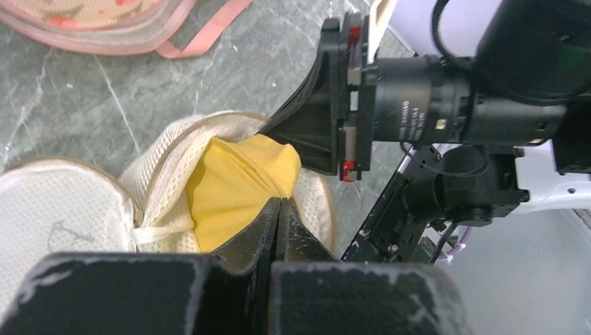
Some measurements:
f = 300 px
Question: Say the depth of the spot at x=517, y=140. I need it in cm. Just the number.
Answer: 18.3

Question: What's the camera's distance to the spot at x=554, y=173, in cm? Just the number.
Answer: 29.3

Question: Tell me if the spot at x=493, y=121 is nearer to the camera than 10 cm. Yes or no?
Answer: no

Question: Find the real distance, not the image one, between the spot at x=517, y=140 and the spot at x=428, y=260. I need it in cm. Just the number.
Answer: 29.0

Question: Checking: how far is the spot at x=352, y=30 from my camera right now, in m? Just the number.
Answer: 0.180

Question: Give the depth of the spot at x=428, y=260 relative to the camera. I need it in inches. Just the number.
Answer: 16.8

